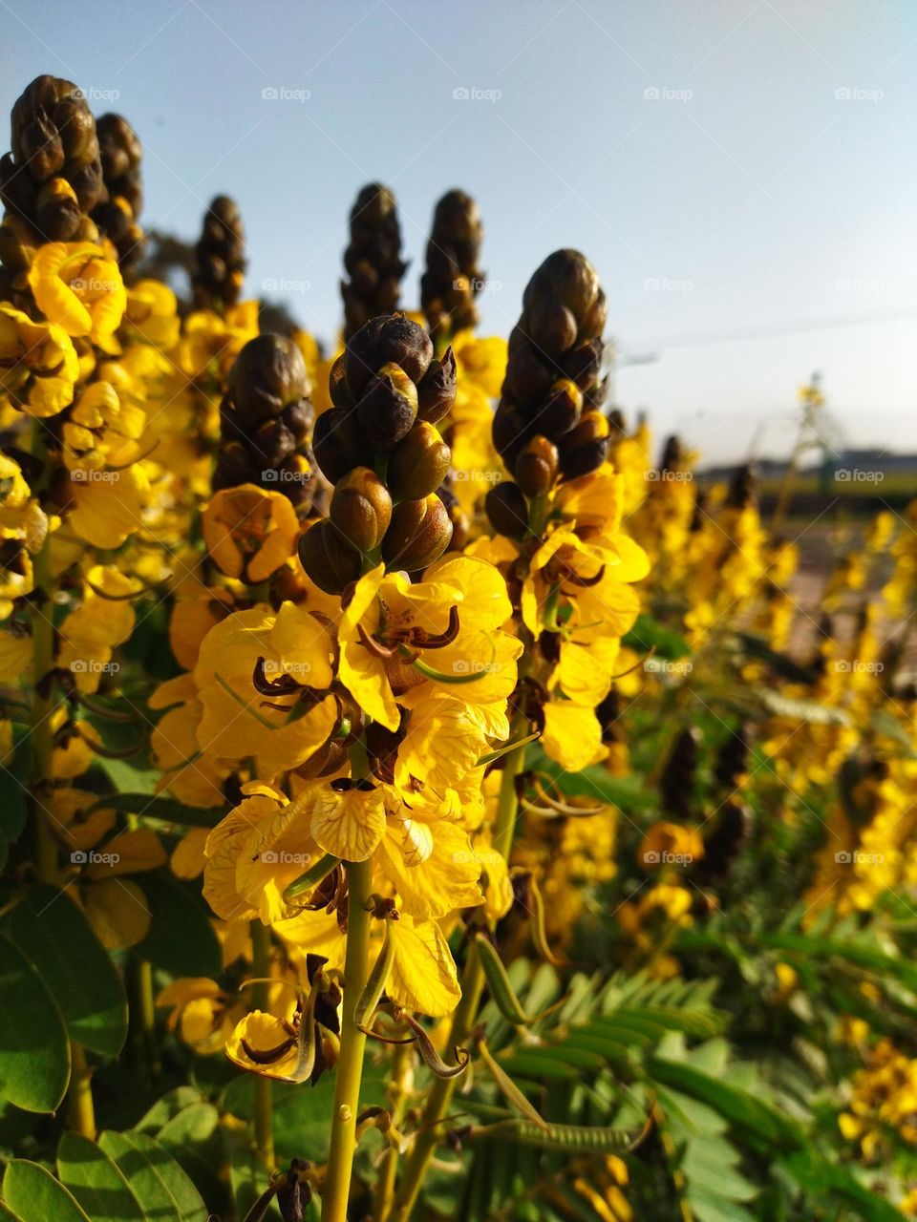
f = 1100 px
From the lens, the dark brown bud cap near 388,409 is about 19 cm away.
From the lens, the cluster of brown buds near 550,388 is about 26 cm away.
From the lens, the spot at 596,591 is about 26 cm away.
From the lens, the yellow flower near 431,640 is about 20 cm away.
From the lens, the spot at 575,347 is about 27 cm away.
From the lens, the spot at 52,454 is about 27 cm away.
